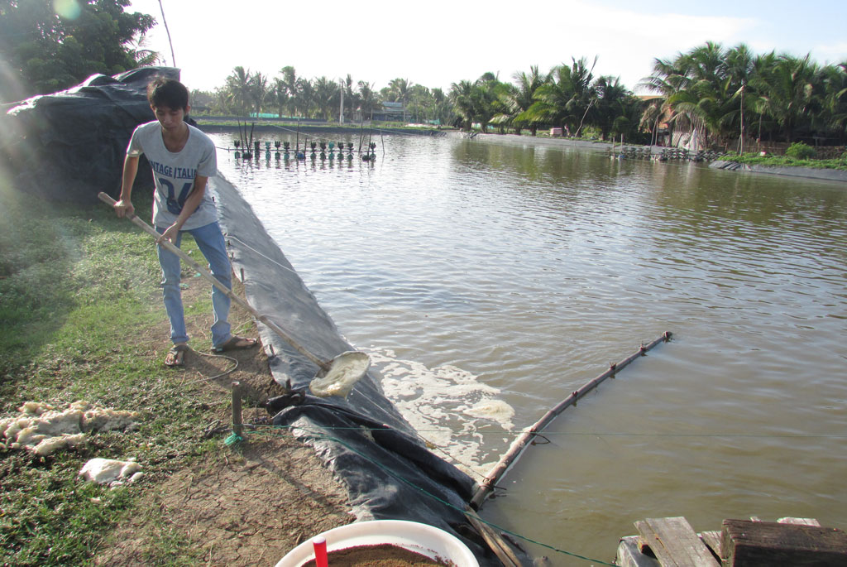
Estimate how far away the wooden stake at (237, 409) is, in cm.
309.4
